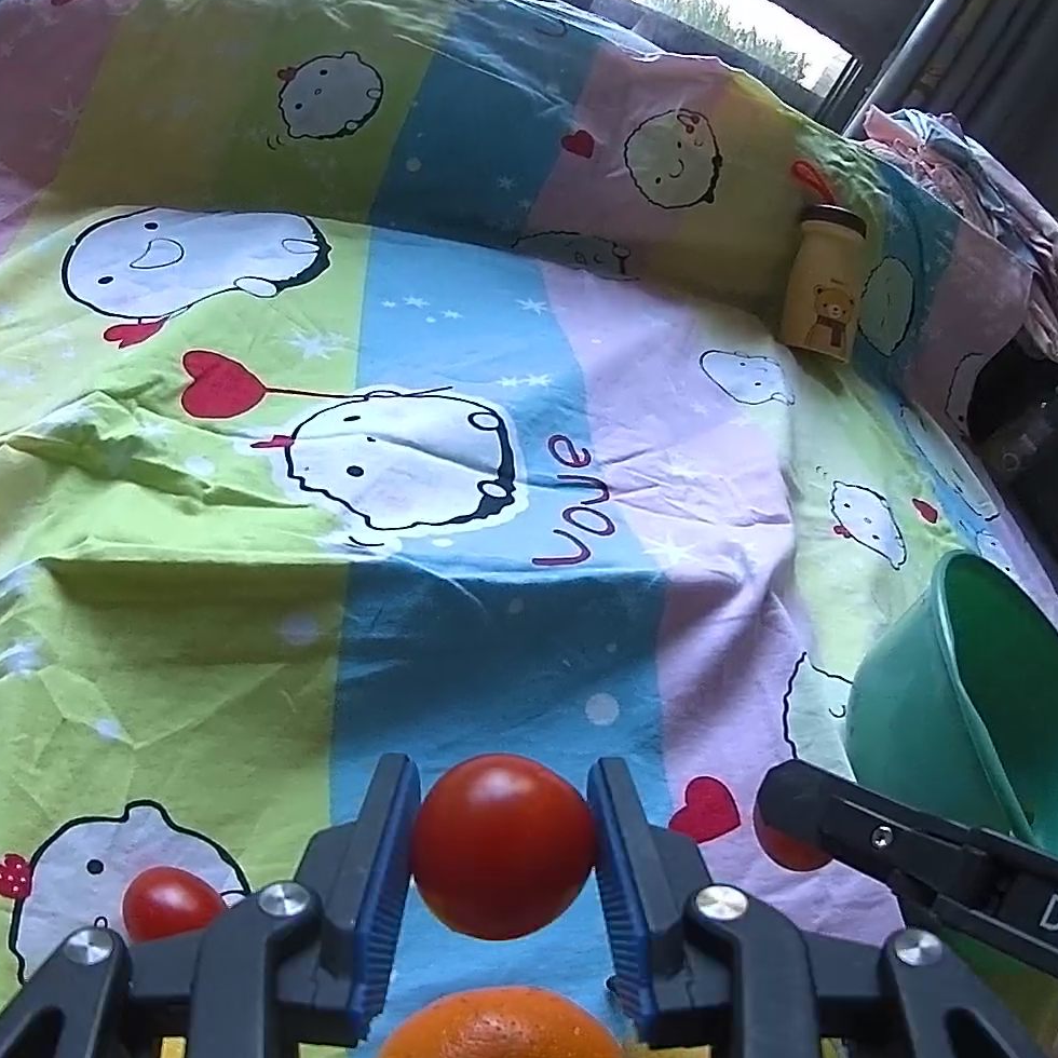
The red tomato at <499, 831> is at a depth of 97 mm.
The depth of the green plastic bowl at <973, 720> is 170 mm.
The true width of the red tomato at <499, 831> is 29 mm.
